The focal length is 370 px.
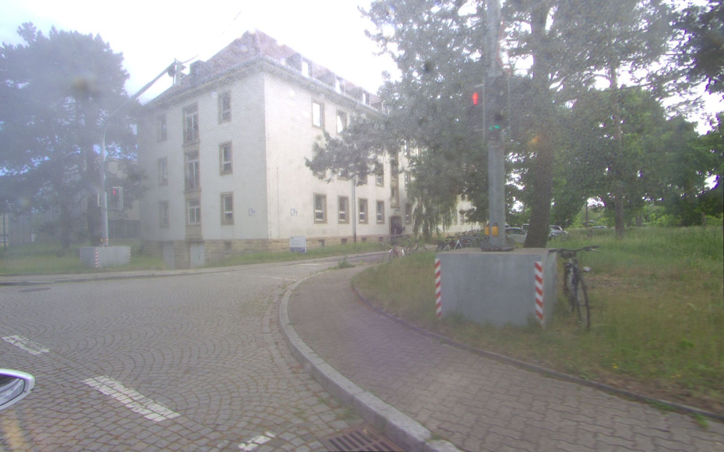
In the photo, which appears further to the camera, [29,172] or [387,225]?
[387,225]

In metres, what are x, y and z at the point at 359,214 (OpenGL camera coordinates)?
(-0.22, 1.55, -32.73)

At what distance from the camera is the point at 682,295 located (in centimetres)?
661

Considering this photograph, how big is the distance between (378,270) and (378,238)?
78.9ft

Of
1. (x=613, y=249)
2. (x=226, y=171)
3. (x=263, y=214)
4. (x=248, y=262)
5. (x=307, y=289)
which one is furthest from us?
(x=226, y=171)

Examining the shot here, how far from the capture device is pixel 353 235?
31840mm

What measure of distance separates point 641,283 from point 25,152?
32845 mm

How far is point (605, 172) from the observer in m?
8.94

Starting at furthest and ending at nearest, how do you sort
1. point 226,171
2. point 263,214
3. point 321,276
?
point 226,171
point 263,214
point 321,276

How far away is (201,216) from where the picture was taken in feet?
102

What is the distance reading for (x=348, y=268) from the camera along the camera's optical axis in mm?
14765

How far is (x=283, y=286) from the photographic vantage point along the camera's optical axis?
34.5 ft

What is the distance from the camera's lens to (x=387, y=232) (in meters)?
36.8

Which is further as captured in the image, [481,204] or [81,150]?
[81,150]

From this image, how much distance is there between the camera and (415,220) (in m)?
40.0

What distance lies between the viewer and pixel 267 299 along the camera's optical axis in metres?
8.71

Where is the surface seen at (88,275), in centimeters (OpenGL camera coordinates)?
(-1074, -159, -1451)

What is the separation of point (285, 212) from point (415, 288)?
63.9 feet

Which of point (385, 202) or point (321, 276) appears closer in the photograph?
point (321, 276)

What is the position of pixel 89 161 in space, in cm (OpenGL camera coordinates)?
(-2168, 548, -2940)

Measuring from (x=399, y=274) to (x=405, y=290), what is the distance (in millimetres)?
1986

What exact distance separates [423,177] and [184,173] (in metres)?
18.7

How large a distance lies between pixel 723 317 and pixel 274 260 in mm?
17726
